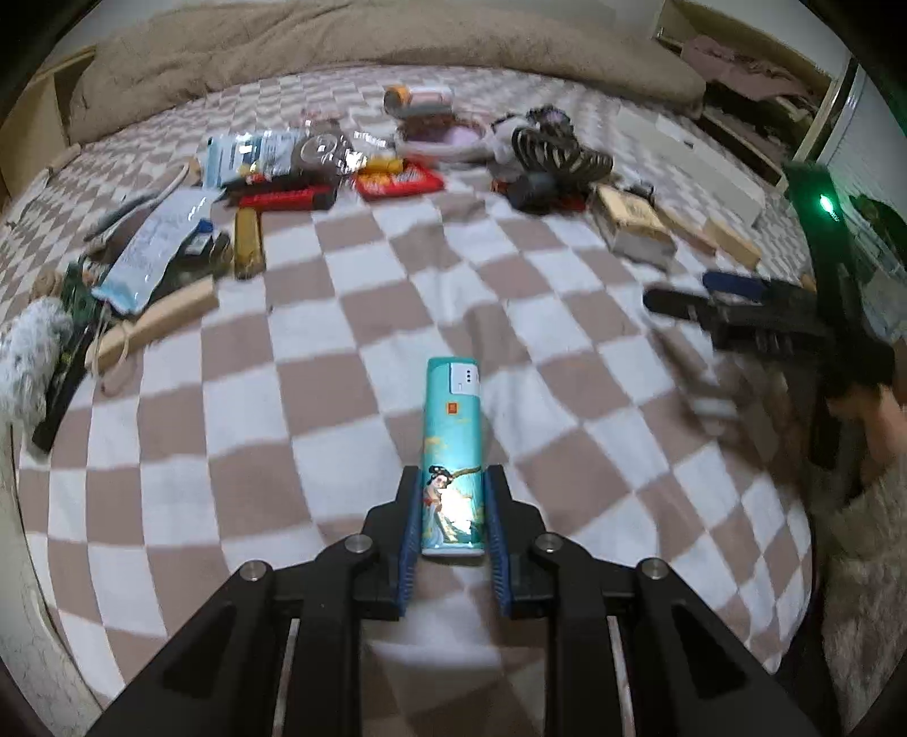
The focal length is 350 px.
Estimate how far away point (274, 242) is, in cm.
19.1
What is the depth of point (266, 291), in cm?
16.9
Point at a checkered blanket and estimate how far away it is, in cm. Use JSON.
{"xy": [253, 433], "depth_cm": 12.7}
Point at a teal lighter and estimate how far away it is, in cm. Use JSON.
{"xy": [452, 449], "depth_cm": 12.2}
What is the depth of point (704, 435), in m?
0.154
